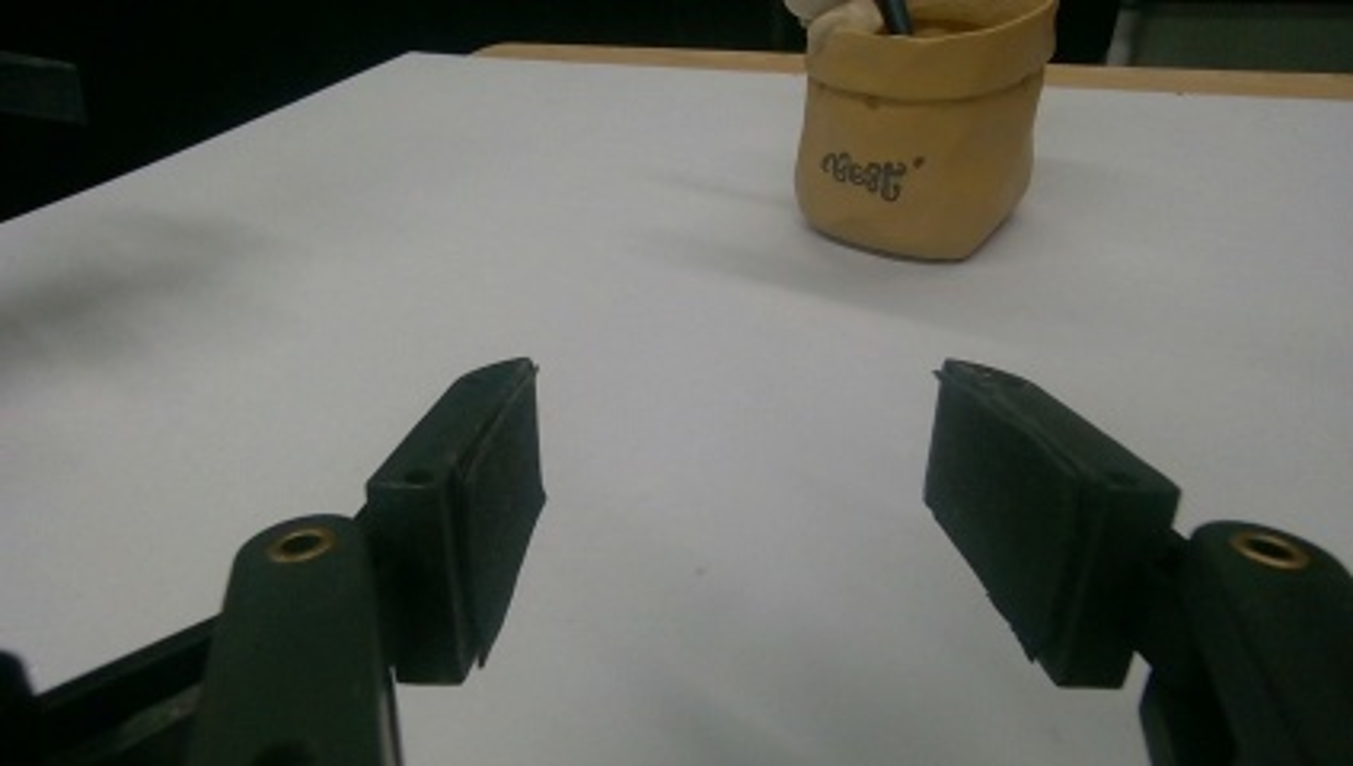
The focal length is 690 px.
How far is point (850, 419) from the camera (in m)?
0.196
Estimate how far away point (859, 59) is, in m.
0.214
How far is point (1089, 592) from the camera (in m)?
0.072
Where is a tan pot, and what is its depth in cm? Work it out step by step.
Pixel: (914, 167)
Edges: (806, 109), (1031, 134)
Apparent size = √((1031 - 806)² + (134 - 109)²) = 226 px
Real size ≈ 7.4 cm
Depth = focal length · real size / apparent size = 690 · 7.4 / 226 = 22.6 cm
